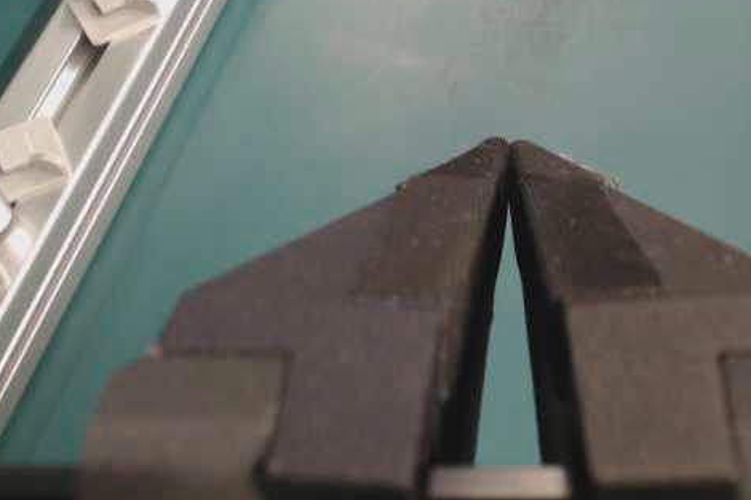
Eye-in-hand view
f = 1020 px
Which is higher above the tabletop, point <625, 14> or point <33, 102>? point <33, 102>
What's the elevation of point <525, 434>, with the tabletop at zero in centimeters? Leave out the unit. 0.0
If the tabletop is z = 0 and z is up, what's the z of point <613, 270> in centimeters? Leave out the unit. 17.7
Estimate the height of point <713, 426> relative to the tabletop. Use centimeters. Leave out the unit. 18.8
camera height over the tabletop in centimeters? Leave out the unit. 24.9
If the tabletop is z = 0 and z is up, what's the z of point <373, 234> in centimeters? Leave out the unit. 16.9
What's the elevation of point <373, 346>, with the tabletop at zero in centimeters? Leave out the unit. 18.4
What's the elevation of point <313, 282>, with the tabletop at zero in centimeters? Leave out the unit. 17.7
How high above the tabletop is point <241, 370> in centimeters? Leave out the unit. 18.5
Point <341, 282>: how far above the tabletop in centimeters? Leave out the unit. 17.7
